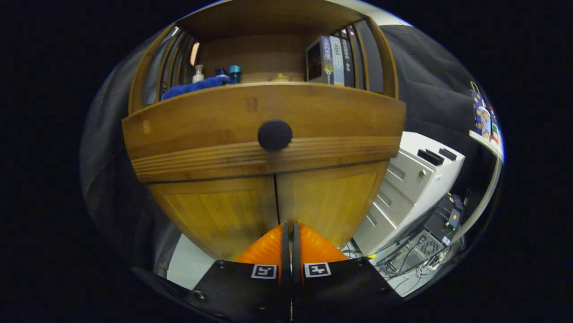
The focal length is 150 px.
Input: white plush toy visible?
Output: no
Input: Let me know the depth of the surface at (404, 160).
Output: around 32.4 centimetres
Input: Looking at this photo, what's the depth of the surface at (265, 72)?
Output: around 48.7 centimetres
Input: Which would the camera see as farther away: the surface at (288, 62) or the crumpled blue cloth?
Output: the surface at (288, 62)
